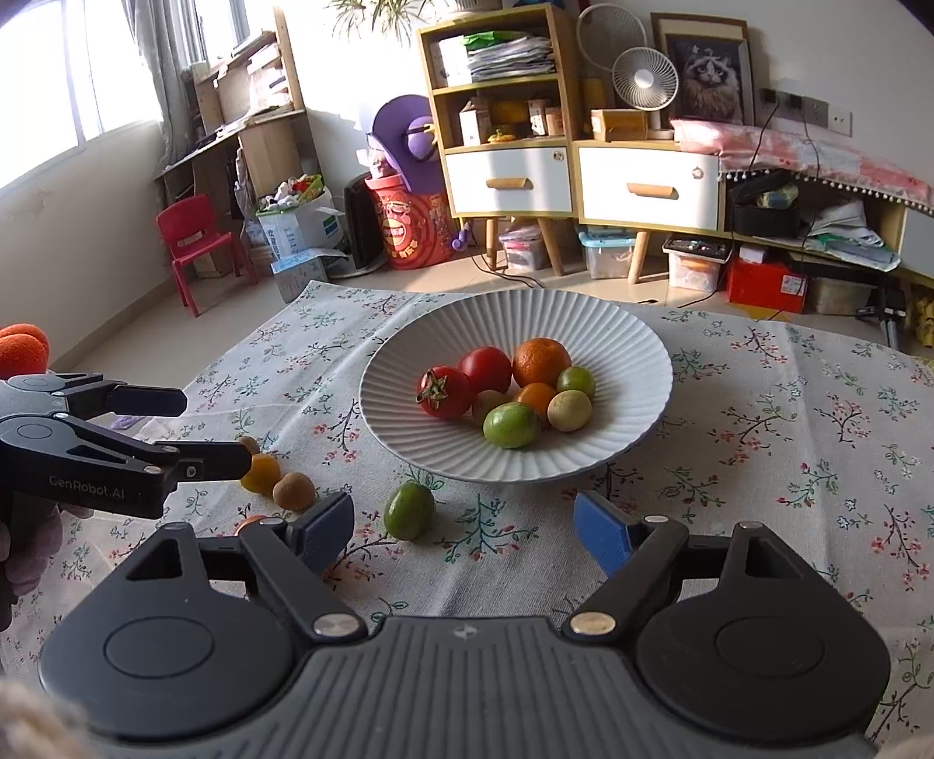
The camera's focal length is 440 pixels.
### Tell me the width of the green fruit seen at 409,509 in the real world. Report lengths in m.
0.026 m

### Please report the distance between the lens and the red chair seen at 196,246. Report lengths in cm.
162.2 cm

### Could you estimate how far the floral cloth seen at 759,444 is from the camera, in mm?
230 mm

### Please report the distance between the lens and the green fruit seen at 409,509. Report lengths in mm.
229 mm

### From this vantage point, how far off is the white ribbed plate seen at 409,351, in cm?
32.7 cm

